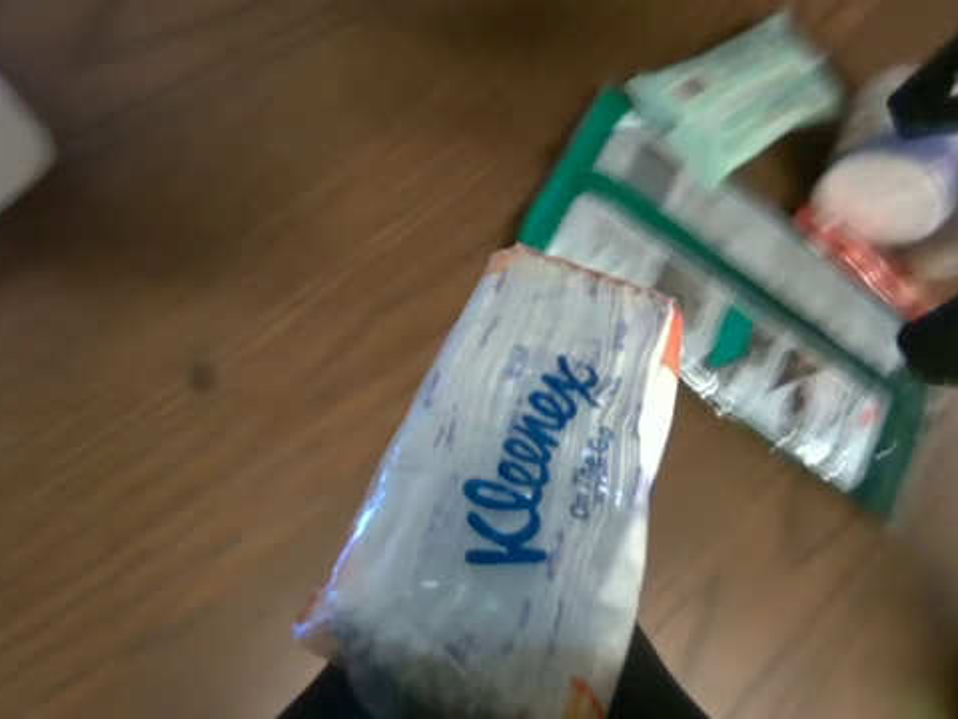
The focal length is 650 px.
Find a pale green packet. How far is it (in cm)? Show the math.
Position in the image: (721, 102)
Opposite edges: (711, 51), (766, 146)
Span in pixels = sqrt((766 - 711)^2 + (146 - 51)^2) = 110 px
Real span: about 7.1 cm
Depth = focal length * real span / span in pixels = 650 * 7.1 / 110 = 42.0 cm
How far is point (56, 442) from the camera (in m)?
0.28
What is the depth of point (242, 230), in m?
0.33
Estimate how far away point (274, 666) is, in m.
0.29
